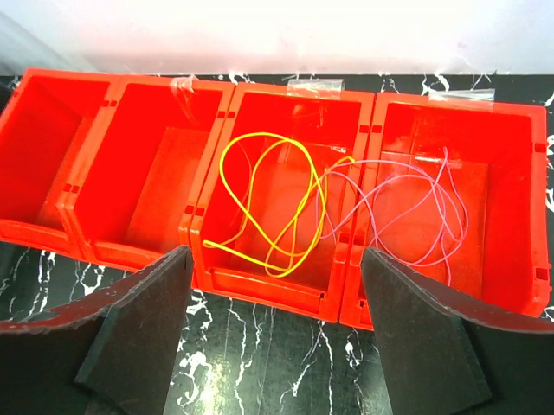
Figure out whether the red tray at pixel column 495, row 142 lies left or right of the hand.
right
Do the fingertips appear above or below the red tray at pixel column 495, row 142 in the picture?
below
